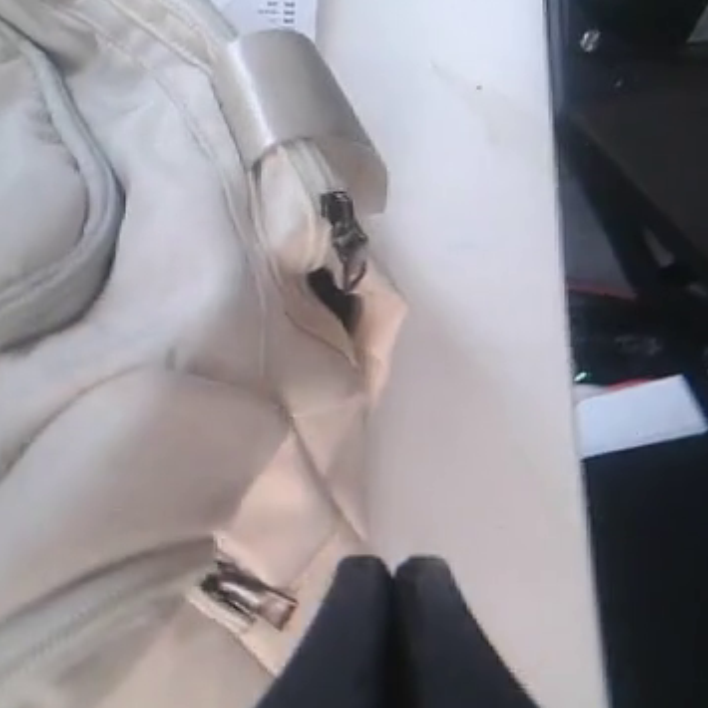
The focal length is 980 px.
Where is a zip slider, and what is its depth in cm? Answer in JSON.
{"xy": [228, 585], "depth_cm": 30.7}
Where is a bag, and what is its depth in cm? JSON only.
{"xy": [68, 326], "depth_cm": 28.8}
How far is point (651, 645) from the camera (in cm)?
38.0
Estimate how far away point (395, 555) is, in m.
0.365
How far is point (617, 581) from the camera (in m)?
0.392
